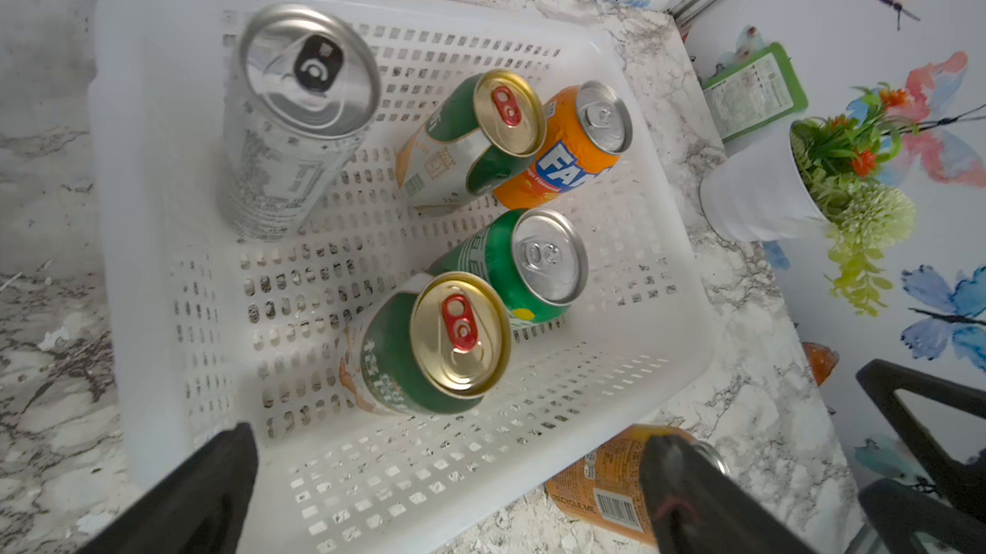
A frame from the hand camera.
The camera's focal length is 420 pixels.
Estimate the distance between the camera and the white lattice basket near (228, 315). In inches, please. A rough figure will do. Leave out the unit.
10
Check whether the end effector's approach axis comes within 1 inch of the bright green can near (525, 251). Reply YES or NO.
NO
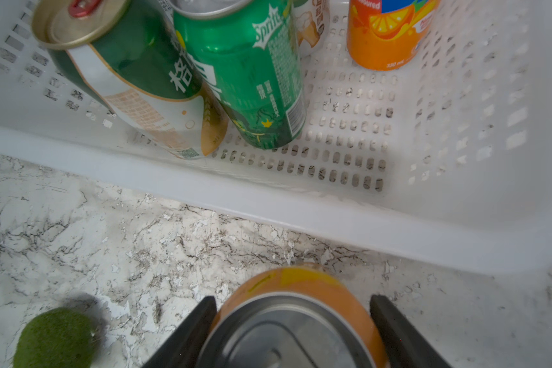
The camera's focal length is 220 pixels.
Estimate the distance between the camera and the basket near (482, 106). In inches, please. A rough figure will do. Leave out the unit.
4
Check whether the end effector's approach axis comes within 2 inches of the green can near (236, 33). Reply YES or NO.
NO
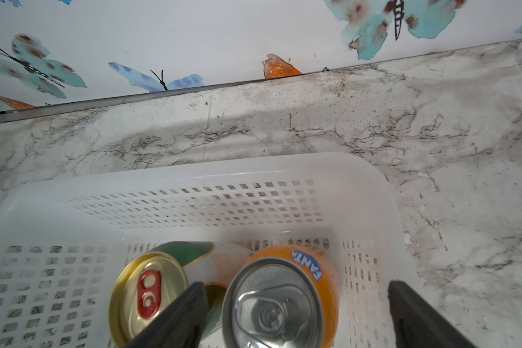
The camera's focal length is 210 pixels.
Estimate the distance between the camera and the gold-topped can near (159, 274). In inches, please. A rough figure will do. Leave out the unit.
5
